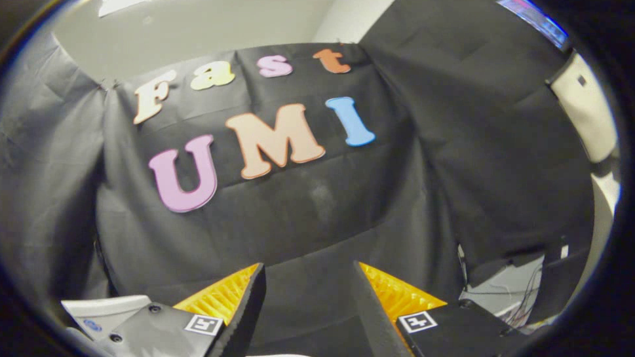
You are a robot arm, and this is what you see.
The camera sees the black cloth wall @ (313, 214) at a depth of 76.4 cm.
The camera sees point (164, 179) at a depth of 69.2 cm.
The camera sees point (331, 158) at a depth of 85.9 cm.
The camera sees point (331, 48) at a depth of 113.7 cm.
The camera sees point (151, 284) at a depth of 51.3 cm.
